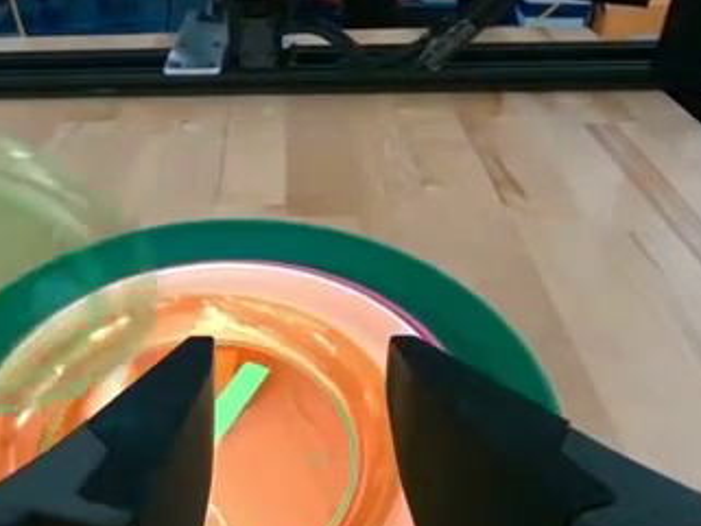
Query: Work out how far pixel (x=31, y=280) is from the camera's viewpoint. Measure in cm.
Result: That's 30.5 cm.
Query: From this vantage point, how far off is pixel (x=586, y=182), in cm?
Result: Roughly 48.9 cm from the viewpoint.
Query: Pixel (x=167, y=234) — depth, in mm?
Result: Close to 339 mm.
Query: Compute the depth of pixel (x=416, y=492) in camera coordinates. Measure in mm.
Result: It's roughly 96 mm from the lens.
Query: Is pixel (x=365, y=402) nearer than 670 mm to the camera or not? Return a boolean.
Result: true
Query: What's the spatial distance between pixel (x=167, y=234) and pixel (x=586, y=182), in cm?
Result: I'd say 28.6 cm.
